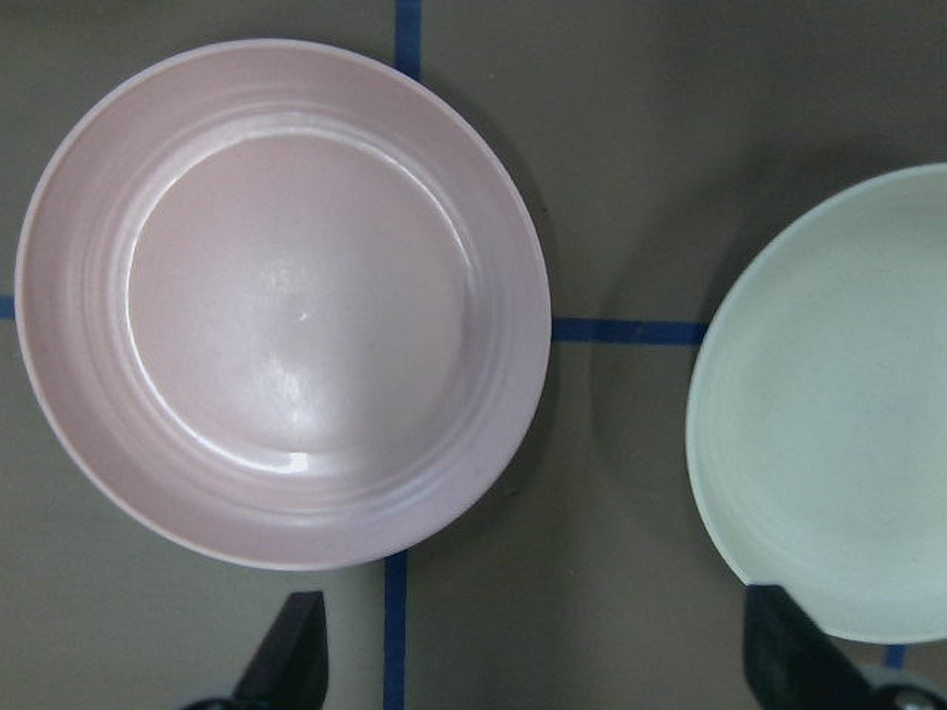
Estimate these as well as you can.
the pink plate at x=283, y=296 measured width = 0.205 metres
est. distance the cream plate at x=844, y=416 to the pink plate at x=283, y=296 = 0.244 metres
